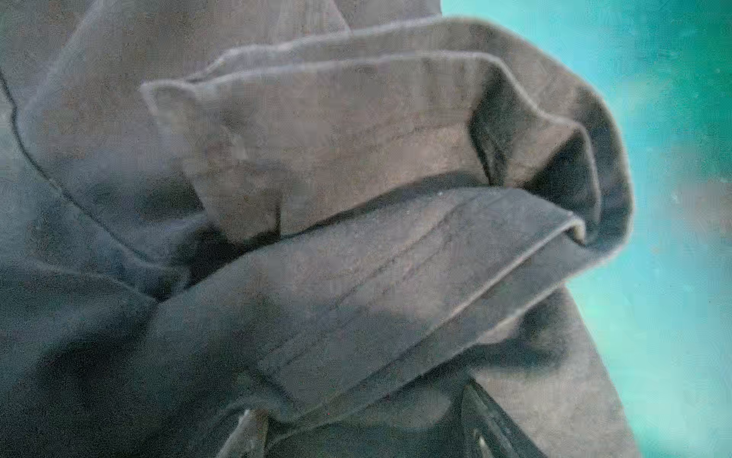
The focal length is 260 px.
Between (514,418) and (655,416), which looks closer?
(514,418)

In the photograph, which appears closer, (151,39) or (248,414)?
(248,414)

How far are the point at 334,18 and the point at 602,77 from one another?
5.96 inches

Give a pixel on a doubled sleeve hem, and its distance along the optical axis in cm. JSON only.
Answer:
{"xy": [395, 278], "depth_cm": 9.2}

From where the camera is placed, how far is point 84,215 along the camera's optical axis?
100 millimetres

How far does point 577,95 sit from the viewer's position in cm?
8.0

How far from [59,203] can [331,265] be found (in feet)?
0.357

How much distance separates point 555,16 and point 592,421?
0.193m

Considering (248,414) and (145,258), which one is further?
(145,258)

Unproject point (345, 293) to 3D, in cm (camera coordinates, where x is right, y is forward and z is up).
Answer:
(-0.6, 9.2, -1.9)

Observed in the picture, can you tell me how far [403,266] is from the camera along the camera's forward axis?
9.2 cm

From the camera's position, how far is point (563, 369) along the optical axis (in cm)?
9.5

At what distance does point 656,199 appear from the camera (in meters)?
0.134

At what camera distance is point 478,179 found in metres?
0.101

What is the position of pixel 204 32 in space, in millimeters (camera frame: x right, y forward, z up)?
(-67, 109, 82)

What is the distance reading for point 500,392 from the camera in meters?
0.094

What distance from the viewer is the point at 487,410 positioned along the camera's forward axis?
0.247ft
